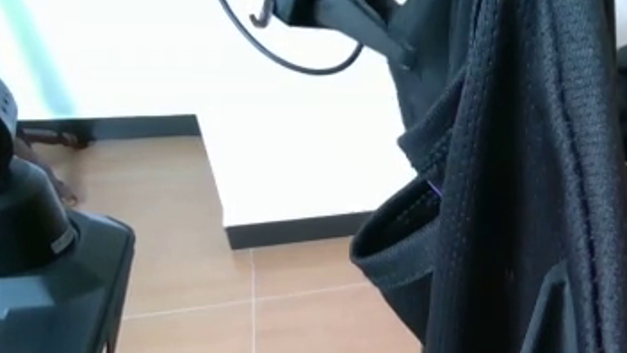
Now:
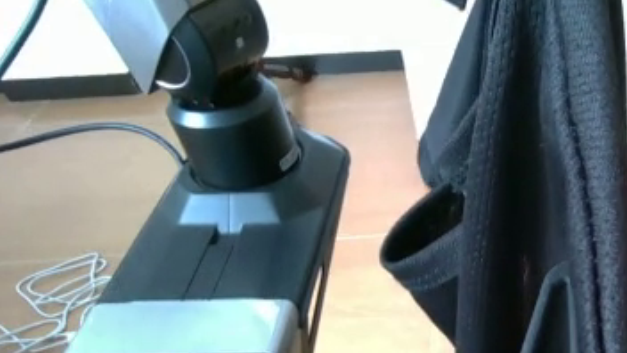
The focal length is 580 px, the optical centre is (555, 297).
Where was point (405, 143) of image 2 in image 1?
[204, 212]
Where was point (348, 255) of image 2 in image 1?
[136, 337]
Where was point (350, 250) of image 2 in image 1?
[138, 330]
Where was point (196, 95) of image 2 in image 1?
out of view
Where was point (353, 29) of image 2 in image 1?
[137, 93]
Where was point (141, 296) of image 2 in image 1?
out of view
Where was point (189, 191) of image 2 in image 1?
out of view
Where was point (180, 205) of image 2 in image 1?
out of view
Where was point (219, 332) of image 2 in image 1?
out of view
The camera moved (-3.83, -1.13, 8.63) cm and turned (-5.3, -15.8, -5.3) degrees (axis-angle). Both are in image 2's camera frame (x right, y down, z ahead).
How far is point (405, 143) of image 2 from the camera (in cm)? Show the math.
Same point in image 1: (204, 212)
Lens distortion: small
Corrected for the turn = (204, 212) rotated by (5.3, 15.8, 5.3) degrees = (401, 147)
Parallax in x = 401 - 405 = -4 px, too small to triangulate
Depth ~ 201.5 cm
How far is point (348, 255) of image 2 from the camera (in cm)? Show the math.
Same point in image 1: (136, 337)
Lens distortion: small
Corrected for the turn = (136, 337) rotated by (5.3, 15.8, 5.3) degrees = (344, 254)
Parallax in x = 344 - 348 = -4 px, too small to triangulate
Depth ~ 163.4 cm
